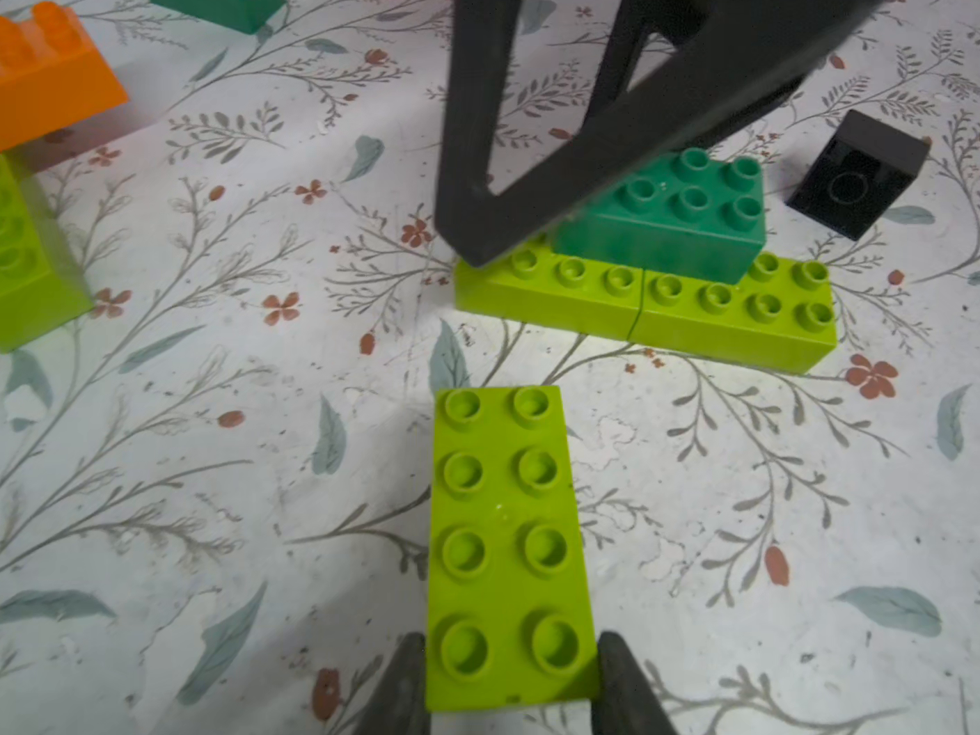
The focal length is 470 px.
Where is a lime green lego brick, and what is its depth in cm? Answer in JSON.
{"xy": [761, 322], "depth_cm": 15.0}
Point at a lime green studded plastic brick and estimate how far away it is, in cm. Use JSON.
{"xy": [511, 647], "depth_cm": 8.6}
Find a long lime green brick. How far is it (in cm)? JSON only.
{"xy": [10, 285], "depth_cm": 14.7}
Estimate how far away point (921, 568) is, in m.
0.14
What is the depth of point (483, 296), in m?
0.16
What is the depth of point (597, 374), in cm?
16.0
